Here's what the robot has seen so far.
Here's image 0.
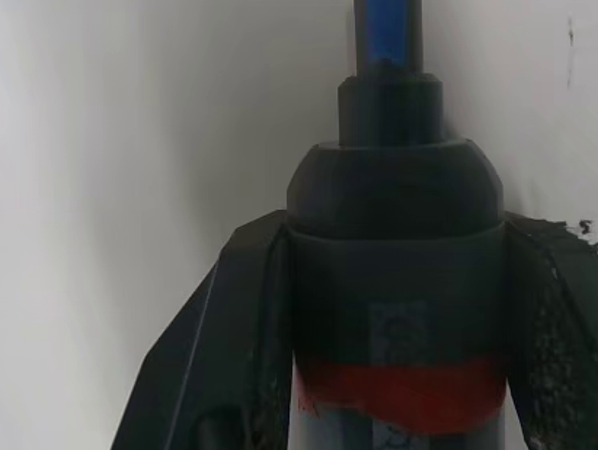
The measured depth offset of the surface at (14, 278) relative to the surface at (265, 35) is 30 mm.
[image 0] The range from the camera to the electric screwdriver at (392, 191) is 79 mm.
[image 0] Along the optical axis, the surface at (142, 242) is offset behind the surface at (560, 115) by 24 mm.
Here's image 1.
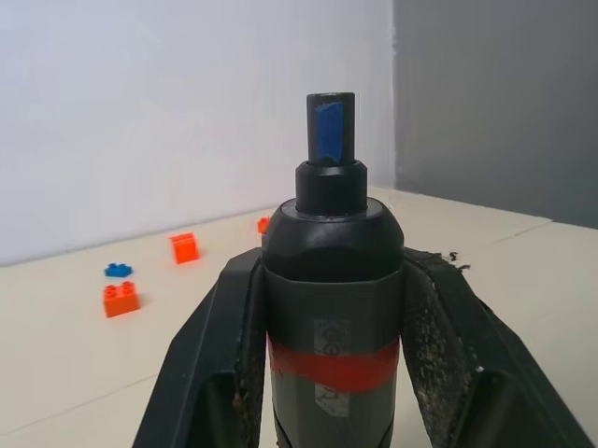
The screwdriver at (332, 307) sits 77 mm from the camera.
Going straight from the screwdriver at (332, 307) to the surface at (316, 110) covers 41 mm.
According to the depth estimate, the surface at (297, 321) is 80 mm from the camera.
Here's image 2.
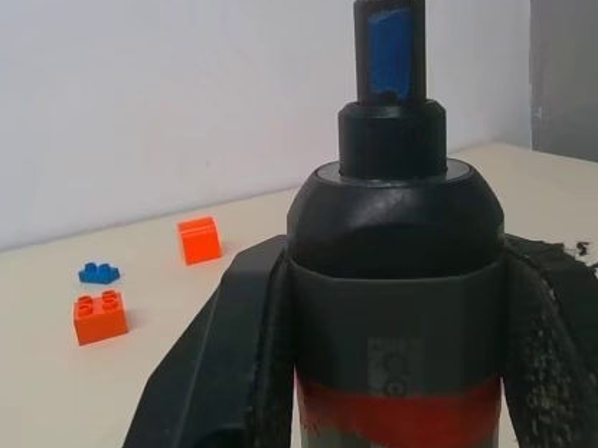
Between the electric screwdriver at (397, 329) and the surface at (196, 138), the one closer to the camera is the electric screwdriver at (397, 329).
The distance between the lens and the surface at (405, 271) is 76 mm.
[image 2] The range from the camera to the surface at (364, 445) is 85 mm.
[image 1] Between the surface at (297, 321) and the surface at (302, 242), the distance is 18 mm.
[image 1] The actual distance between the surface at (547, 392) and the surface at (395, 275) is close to 33 mm.
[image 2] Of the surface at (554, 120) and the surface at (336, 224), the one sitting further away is the surface at (554, 120).
